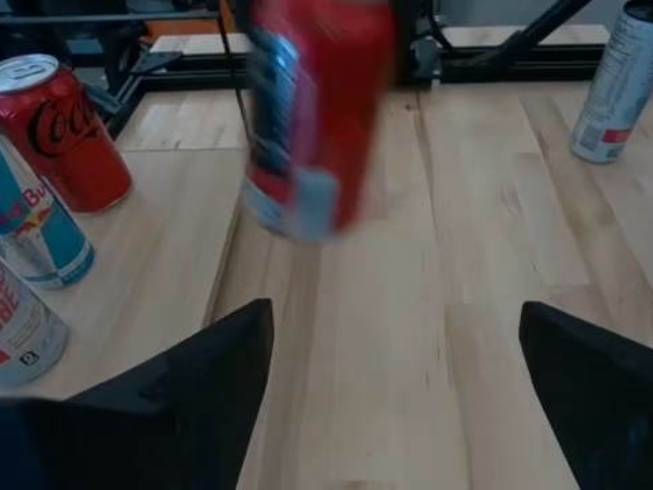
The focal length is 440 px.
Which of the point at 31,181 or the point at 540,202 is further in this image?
the point at 540,202

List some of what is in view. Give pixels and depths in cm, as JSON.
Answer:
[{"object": "red can", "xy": [319, 110], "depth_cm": 18.3}]

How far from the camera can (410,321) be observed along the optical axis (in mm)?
363

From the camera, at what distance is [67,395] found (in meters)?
0.304

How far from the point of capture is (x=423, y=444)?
298 millimetres

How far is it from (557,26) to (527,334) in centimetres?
59.2

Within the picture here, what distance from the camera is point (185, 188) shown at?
1.434 ft

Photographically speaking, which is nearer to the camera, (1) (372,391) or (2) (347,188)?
(2) (347,188)

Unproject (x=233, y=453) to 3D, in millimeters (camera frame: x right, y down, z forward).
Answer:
(-16, 37, 80)

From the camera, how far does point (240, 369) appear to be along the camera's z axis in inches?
3.17

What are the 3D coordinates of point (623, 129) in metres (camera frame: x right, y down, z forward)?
(0.314, -0.122, 0.435)

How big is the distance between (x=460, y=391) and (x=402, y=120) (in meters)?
0.362

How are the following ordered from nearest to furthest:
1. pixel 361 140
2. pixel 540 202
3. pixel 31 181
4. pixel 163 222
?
pixel 361 140, pixel 31 181, pixel 163 222, pixel 540 202

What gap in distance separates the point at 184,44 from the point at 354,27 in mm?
678

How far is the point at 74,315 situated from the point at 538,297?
0.373 meters

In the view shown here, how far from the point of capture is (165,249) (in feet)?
1.262

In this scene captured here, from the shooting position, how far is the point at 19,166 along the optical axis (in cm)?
31.0

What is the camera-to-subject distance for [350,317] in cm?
37.2
